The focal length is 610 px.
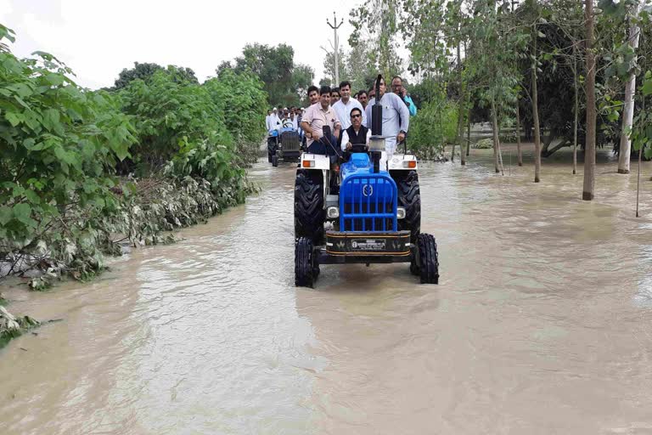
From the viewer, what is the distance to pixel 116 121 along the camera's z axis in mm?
6578

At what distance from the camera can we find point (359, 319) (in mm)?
5770

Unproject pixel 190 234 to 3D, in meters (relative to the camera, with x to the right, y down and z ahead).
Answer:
(-2.29, 0.28, 10.39)

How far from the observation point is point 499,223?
1072 cm

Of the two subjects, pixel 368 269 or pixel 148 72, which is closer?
pixel 368 269

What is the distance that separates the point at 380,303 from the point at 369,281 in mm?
909

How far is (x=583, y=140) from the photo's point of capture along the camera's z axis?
2225cm

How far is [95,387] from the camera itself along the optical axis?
14.5 ft

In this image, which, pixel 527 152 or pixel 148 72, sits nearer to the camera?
pixel 527 152

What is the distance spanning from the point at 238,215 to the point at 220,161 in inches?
45.1

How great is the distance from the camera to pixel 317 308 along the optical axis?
6.16 metres

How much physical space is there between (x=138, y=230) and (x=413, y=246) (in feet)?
14.7

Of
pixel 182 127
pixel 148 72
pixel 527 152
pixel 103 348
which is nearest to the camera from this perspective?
pixel 103 348

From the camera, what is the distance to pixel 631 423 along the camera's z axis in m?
3.73

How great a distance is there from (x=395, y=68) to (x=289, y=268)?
81.6 ft

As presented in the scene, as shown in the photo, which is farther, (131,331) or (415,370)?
(131,331)

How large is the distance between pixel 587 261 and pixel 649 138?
1.74m

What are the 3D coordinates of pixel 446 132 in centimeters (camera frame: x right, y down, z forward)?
(540, -380, 2758)

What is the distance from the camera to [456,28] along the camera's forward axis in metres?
18.8

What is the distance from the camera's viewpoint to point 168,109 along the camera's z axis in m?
12.0

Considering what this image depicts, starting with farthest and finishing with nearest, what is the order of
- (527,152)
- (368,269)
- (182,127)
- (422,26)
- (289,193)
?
(527,152), (422,26), (289,193), (182,127), (368,269)

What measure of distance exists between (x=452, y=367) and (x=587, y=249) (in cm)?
472

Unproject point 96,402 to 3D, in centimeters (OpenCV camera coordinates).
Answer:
(-157, 126, 418)
